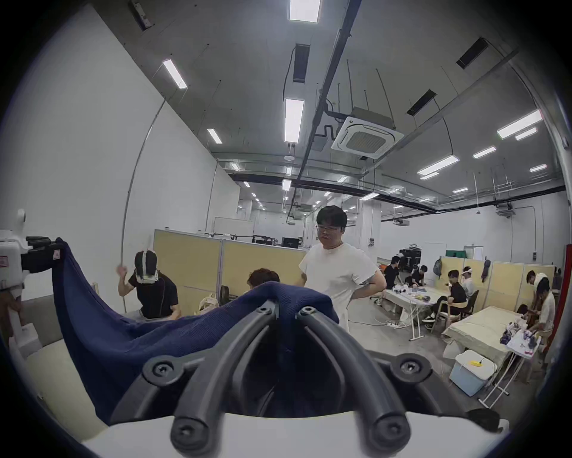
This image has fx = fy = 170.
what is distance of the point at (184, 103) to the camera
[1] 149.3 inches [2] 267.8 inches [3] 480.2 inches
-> 1
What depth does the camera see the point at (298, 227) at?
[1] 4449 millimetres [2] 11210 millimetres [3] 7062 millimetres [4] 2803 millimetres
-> 3
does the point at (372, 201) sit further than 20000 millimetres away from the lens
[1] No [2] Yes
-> 1
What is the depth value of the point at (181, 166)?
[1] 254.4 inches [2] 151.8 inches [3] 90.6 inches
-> 3
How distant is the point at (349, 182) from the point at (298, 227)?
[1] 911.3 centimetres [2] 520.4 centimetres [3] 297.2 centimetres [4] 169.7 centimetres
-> 3
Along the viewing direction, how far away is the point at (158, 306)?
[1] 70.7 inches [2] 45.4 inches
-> 2
